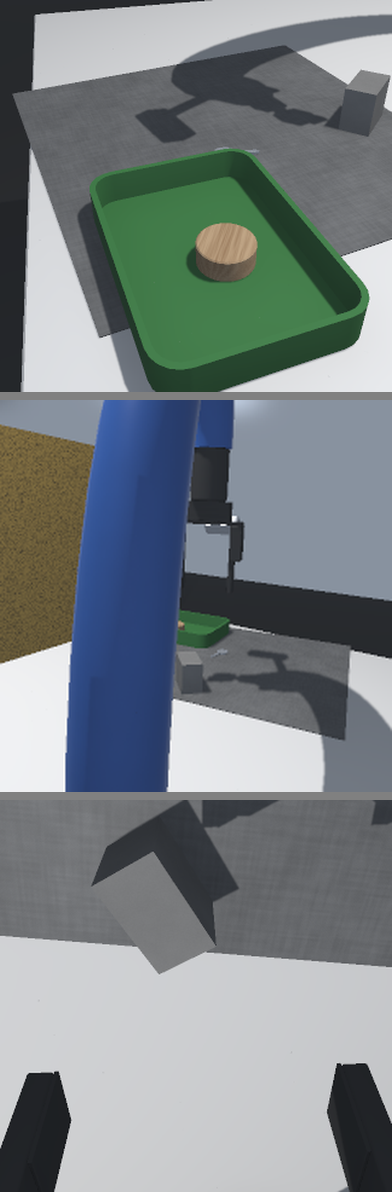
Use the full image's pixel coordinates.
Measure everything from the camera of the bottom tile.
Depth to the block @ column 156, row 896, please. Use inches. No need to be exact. 9in.
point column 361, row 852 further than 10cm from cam Yes.
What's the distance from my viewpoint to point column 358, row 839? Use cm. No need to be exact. 26cm.
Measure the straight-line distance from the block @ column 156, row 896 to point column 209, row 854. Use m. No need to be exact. 0.06m.
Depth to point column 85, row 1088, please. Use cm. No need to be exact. 39cm.
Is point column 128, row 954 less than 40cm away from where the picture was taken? Yes.
